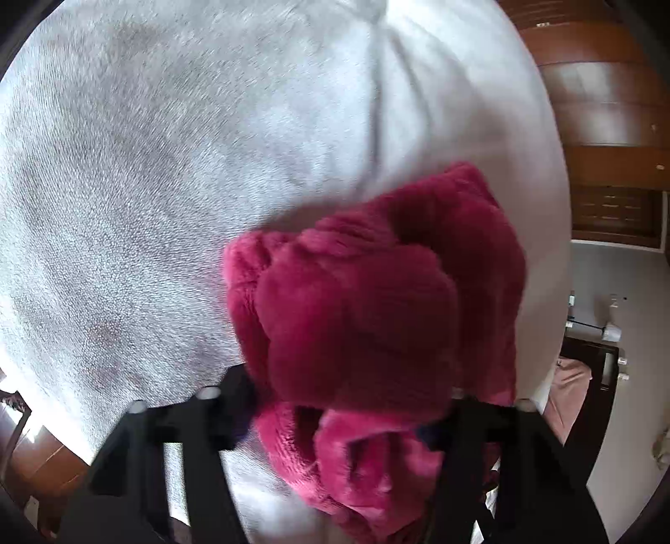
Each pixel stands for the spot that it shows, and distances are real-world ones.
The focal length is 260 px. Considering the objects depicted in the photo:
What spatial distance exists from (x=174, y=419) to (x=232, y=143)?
124 millimetres

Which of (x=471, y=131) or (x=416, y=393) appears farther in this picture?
(x=471, y=131)

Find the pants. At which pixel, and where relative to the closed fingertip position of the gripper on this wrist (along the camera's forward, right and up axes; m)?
(369, 317), offset (-0.059, 0.010, 0.023)

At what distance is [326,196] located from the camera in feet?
0.488

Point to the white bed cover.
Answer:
[167, 188]

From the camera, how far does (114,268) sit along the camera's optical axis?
0.089m

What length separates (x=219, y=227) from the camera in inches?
4.65

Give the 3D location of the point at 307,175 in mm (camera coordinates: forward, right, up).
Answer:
(140, -15, 58)

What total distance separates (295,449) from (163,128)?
0.507 feet

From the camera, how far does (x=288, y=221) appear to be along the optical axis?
13.8 centimetres

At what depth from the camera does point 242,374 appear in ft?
0.294

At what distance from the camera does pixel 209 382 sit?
123mm

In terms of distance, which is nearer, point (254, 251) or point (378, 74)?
point (254, 251)

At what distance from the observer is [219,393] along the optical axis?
0.251 ft

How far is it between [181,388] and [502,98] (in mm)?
411

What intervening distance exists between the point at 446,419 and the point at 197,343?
0.387ft

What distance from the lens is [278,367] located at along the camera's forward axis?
0.240 feet

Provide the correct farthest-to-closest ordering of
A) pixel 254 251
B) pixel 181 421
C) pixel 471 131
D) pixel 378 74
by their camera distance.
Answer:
pixel 471 131
pixel 378 74
pixel 254 251
pixel 181 421

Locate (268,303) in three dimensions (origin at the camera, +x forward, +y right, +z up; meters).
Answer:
(0.083, -0.021, -0.009)
